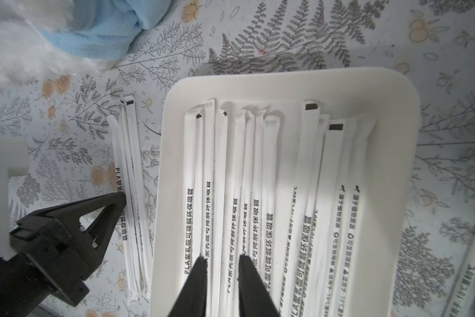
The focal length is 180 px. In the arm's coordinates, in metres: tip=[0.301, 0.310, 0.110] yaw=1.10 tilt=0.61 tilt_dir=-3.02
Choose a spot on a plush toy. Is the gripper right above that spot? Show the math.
Plush toy: at (31, 39)
Going straight down, the gripper lands at: (255, 222)
Error right in the picture ≈ -0.201 m
Error up in the picture ≈ 0.164 m
Picture right, in the arm's axes = (cos(yaw), sin(yaw)) = (cos(1.10), sin(1.10)) = (0.454, 0.891)
Picture up, in the arm's axes = (-sin(yaw), cos(yaw)) = (-0.891, 0.454)
Move = error right * picture right + error up * picture up = -0.201 * (0.454, 0.891) + 0.164 * (-0.891, 0.454) = (-0.237, -0.105) m
Goal = tip + move = (0.301, 0.310) + (-0.237, -0.105) = (0.064, 0.205) m
Length of the move = sqrt((-0.237)^2 + (-0.105)^2) = 0.259 m
Lined up (within 0.02 m)? 0.259 >= 0.02, so no
